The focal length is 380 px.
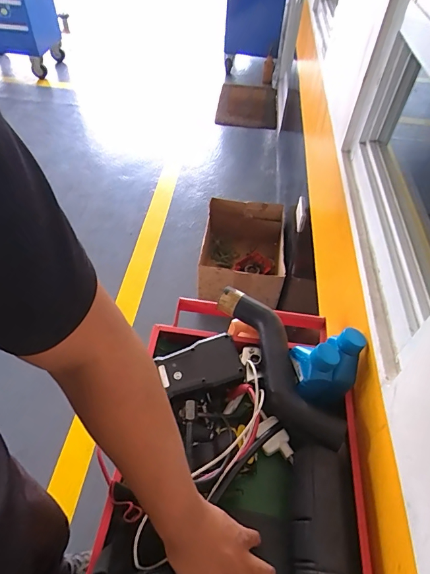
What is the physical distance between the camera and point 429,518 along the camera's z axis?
39.6 cm

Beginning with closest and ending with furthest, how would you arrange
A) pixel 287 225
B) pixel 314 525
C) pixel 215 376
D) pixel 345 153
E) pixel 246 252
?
pixel 314 525, pixel 215 376, pixel 345 153, pixel 287 225, pixel 246 252

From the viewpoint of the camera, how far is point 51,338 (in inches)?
10.27

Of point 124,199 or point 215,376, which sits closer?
point 215,376

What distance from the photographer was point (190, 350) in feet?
2.014

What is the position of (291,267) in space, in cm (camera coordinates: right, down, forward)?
(28.8, -7.3, 143.4)

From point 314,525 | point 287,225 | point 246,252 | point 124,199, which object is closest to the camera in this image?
point 314,525

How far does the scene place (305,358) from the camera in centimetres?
58.1

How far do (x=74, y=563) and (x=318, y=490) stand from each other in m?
0.793

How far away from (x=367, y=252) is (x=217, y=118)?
7.824ft

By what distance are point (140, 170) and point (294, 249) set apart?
1.194 metres

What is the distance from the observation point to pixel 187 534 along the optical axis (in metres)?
0.395

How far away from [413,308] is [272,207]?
3.994 ft

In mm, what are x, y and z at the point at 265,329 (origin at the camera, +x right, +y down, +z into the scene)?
(85, 71, 636)

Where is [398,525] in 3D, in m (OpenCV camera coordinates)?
(0.215, 0.280, 0.445)

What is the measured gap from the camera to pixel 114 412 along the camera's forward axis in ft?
1.032

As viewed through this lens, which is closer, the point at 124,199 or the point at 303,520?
the point at 303,520

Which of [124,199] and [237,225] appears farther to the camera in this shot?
[124,199]

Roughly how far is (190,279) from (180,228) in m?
0.315

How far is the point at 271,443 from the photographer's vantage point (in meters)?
0.570

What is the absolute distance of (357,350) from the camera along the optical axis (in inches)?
22.54

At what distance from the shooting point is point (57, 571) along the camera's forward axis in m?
0.904

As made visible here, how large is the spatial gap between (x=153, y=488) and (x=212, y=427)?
0.785 ft
